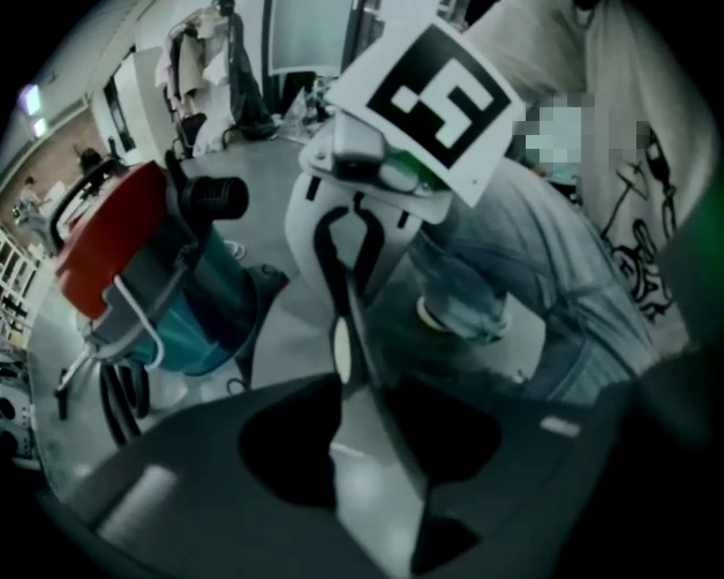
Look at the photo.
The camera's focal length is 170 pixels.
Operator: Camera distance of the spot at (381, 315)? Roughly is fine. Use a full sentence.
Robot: The estimated depth of the spot at (381, 315) from the camera is 20 inches.
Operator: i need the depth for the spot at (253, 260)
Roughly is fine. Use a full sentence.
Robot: The distance from the camera to the spot at (253, 260) is 21 inches.
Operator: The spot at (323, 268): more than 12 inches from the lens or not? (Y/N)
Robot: N
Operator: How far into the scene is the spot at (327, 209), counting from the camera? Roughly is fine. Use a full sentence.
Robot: The camera sees the spot at (327, 209) at a depth of 5 inches.
